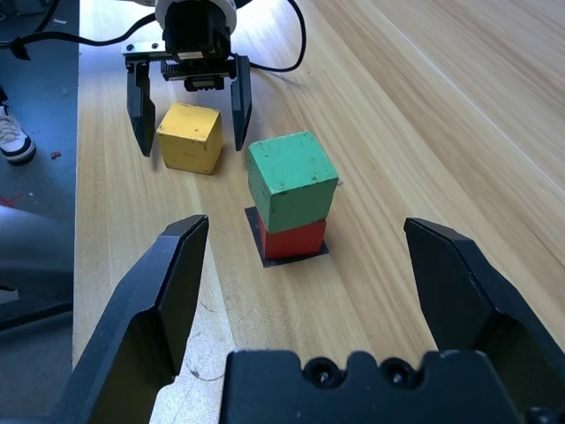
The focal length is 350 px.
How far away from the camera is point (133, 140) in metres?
0.300

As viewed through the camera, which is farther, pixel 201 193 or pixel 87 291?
pixel 201 193

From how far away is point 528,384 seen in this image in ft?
0.238

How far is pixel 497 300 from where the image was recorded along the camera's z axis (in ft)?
0.268

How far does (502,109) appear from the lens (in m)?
0.363

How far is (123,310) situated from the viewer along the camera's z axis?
7.5cm

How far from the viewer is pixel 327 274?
9.29 inches

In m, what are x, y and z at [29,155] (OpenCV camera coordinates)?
(-0.903, -0.206, 1.250)

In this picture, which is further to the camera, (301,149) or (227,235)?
(227,235)

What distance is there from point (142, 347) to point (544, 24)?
0.645 meters

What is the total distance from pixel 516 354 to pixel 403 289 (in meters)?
0.157

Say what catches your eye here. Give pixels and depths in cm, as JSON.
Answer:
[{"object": "green block", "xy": [291, 179], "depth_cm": 18.9}]

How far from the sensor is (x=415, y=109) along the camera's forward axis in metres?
0.354

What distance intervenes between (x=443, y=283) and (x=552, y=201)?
10.04 inches

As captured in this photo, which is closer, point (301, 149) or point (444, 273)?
point (444, 273)

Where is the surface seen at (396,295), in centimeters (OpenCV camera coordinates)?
(7.8, 5.5, 22.7)

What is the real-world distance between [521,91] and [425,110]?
0.420ft

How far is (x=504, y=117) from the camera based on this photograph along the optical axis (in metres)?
0.355
